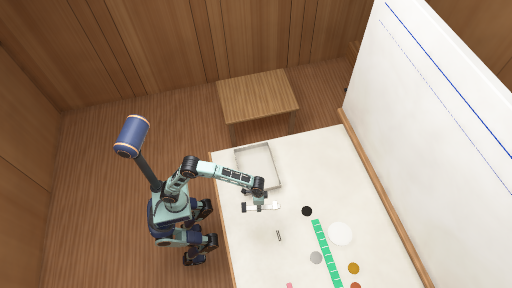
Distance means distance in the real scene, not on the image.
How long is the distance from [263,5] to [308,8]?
48.8cm

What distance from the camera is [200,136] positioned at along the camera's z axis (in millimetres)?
3310

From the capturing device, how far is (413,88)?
1557 mm

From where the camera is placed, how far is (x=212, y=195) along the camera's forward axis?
2.934 meters

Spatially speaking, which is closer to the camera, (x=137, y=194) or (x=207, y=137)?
(x=137, y=194)

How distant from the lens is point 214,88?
12.086 feet

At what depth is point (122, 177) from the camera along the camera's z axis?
3067 mm

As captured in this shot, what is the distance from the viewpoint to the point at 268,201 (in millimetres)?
2087

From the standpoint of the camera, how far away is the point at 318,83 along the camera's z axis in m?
3.679

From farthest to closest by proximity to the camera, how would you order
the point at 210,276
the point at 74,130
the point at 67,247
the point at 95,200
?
the point at 74,130
the point at 95,200
the point at 67,247
the point at 210,276

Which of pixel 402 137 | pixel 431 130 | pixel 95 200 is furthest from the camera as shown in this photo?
pixel 95 200

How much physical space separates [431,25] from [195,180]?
2306mm

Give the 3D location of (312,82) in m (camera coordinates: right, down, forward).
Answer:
(0.661, -0.719, 3.690)

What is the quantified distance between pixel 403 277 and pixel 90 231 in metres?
2.498

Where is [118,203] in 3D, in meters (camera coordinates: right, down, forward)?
(-1.271, 0.550, 2.917)

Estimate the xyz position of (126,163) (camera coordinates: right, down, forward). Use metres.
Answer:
(-1.294, 0.195, 3.154)

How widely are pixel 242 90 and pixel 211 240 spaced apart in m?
1.445

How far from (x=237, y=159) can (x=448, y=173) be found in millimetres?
1308

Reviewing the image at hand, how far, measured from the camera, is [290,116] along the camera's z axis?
3.020m

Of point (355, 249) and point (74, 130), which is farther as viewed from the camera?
point (74, 130)

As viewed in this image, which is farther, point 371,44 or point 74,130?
point 74,130

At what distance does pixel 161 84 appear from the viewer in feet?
11.739

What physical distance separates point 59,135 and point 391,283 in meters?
3.393
